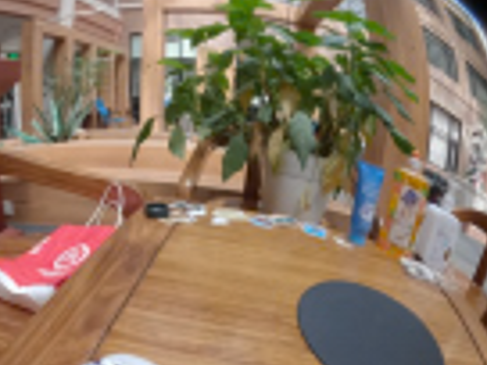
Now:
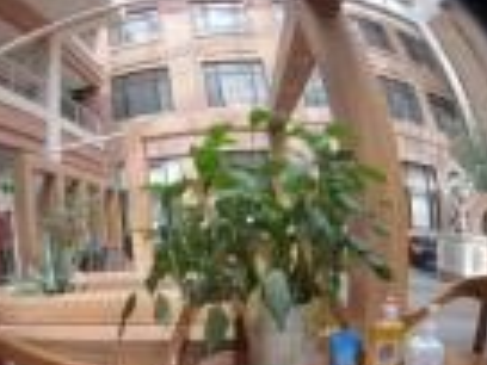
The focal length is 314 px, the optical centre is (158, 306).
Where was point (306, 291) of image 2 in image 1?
[327, 146]
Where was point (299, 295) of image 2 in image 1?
[319, 147]
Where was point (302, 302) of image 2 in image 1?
[322, 155]
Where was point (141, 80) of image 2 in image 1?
out of view
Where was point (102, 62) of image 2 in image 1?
out of view
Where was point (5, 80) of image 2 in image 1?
out of view
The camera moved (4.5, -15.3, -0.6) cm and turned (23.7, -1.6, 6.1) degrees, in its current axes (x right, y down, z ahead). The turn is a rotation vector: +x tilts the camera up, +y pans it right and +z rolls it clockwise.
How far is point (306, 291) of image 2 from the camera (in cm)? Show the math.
In image 1: (327, 146)
Lens distortion: too large to triangulate
Depth ≈ 93.7 cm
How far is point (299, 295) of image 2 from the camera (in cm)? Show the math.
In image 1: (319, 147)
Lens distortion: too large to triangulate
Depth ≈ 93.0 cm
